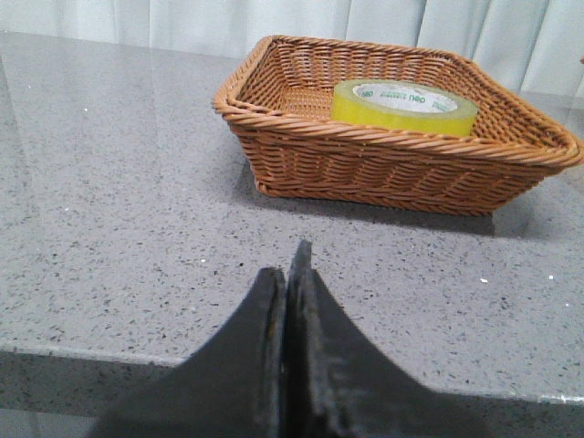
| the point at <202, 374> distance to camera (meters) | 0.067 |
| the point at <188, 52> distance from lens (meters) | 0.745 |
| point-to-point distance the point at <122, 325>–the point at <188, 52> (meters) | 0.629 |
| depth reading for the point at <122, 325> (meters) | 0.200 |
